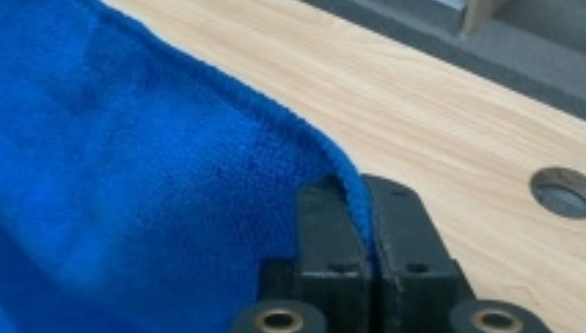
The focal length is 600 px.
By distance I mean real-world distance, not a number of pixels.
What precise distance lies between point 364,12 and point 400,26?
12.0cm

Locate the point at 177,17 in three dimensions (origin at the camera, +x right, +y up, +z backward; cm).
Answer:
(-10.7, 13.7, -56.0)

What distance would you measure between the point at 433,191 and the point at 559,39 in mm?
1413

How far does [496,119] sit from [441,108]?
0.042 meters

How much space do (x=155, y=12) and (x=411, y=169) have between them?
297mm

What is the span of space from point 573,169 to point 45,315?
1.158 feet

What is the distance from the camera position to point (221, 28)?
54.8cm

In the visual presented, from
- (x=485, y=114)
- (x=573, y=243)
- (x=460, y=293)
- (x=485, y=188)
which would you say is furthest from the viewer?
(x=485, y=114)

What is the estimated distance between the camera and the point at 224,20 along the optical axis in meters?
0.558

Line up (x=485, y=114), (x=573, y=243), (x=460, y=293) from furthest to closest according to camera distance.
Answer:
(x=485, y=114), (x=573, y=243), (x=460, y=293)

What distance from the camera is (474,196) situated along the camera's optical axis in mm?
400

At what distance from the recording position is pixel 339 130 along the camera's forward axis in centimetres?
44.7

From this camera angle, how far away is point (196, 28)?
1.795ft

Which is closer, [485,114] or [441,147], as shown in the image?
[441,147]

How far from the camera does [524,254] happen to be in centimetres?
36.4

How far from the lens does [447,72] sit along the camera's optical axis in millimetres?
503

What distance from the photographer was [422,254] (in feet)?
0.266

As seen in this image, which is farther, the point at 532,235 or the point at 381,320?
the point at 532,235

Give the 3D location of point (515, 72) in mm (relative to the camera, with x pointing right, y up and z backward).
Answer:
(560, 234, -1503)

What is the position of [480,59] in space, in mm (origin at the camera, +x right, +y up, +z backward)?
(481, 275, -1542)

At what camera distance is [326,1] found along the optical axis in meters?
1.756

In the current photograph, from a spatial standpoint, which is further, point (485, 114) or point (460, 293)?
point (485, 114)

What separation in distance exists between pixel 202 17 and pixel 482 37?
123.6 centimetres
